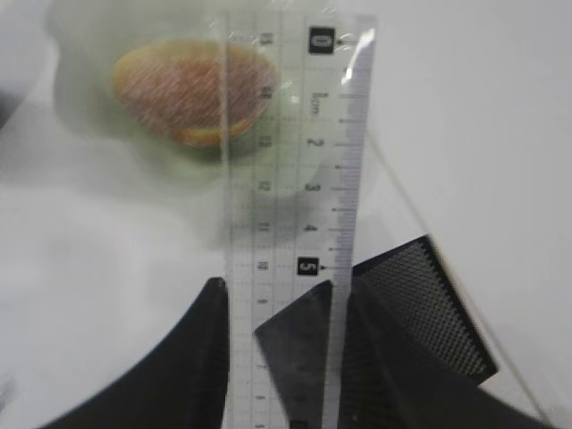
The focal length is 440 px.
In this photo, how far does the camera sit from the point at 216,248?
30.2cm

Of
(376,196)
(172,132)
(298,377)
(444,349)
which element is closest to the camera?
(298,377)

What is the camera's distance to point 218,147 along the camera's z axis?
329 millimetres

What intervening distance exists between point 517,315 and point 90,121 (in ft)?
1.17

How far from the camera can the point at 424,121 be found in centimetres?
41.7

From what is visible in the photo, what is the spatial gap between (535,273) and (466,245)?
6.9cm

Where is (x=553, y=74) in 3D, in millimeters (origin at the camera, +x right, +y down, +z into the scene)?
(307, -142, 509)

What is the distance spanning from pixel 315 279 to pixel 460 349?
0.460 feet

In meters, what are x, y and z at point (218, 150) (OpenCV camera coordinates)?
(-0.052, -0.035, 0.329)

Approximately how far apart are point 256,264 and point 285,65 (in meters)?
0.05

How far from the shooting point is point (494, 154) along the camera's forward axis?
0.43 metres

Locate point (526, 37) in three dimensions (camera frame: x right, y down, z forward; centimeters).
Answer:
(28.3, -18.9, 52.3)

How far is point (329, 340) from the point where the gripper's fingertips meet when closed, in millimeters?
18

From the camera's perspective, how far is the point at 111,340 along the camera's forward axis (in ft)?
0.85

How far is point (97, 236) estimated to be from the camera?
28.2 cm

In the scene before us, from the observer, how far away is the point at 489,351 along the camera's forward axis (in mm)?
208

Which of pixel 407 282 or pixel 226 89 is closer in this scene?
pixel 226 89

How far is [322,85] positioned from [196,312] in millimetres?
57

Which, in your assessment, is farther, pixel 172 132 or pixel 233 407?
pixel 172 132

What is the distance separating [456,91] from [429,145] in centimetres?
8.3

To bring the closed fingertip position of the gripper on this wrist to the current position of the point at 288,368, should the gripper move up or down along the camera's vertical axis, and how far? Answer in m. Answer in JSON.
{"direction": "down", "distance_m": 0.020}

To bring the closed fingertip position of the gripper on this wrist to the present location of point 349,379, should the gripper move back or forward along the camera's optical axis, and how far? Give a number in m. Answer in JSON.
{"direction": "back", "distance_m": 0.021}

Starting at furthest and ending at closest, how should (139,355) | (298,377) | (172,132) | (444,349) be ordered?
1. (172,132)
2. (139,355)
3. (444,349)
4. (298,377)

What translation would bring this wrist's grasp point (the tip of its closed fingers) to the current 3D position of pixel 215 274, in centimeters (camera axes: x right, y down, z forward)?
(-4.7, 2.6, 17.3)

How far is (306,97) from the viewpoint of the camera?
9.7cm

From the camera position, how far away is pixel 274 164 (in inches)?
4.02

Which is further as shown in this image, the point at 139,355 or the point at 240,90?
the point at 139,355
